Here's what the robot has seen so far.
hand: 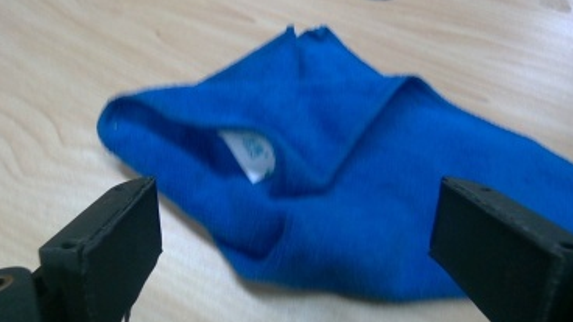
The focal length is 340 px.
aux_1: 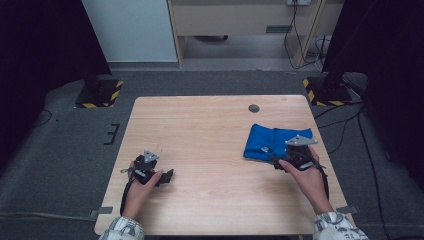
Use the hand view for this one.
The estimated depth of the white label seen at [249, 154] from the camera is 6.6in.
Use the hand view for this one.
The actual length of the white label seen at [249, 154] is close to 1.1in.
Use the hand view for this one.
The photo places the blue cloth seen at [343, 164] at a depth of 7.1in.
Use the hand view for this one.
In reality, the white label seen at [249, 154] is 0.7in wide.
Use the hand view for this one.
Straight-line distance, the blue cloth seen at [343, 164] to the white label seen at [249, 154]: 2.0in.
